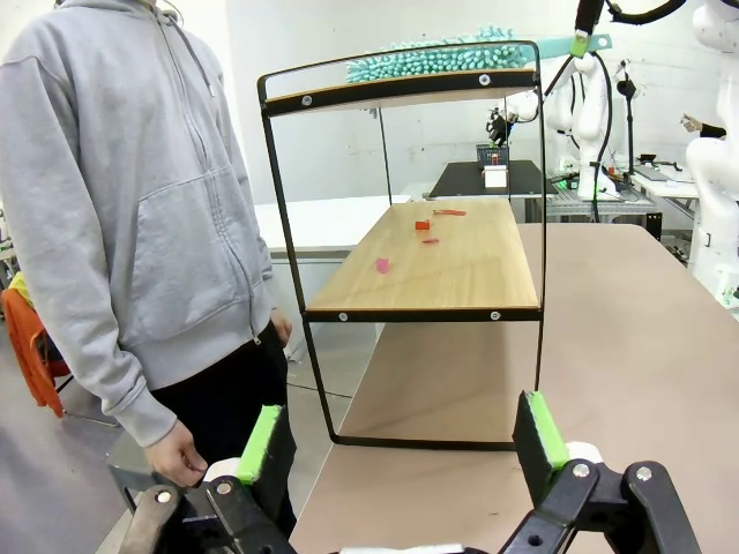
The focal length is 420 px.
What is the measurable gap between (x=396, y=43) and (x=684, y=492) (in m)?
3.452

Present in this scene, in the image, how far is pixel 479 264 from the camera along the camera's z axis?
403 mm

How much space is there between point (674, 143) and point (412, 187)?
232.4 cm

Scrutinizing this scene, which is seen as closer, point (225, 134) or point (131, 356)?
point (131, 356)

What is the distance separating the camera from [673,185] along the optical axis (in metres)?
1.776

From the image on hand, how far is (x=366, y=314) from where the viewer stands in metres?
0.343

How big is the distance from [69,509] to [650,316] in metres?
1.945

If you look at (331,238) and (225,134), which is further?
(331,238)

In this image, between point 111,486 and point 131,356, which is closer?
point 131,356

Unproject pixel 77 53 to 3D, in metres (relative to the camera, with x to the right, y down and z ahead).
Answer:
(-0.349, -0.274, 0.354)

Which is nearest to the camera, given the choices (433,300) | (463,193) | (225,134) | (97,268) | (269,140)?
(269,140)

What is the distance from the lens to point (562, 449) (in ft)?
0.326

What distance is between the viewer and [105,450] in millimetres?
1503

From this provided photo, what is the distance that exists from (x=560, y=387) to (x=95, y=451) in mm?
1920

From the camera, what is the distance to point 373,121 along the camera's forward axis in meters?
3.317

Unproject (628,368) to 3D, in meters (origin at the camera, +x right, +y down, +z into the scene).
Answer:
(0.328, 0.109, 0.455)

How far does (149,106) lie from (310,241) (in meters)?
0.703

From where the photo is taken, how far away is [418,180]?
3.510 meters

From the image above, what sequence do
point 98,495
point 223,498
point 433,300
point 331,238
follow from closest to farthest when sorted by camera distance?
point 223,498, point 433,300, point 331,238, point 98,495

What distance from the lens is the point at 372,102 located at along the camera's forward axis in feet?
0.945

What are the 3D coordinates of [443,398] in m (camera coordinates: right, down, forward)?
(0.084, 0.134, 0.469)

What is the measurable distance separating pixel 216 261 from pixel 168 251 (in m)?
0.086

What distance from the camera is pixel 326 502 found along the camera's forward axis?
1.137ft
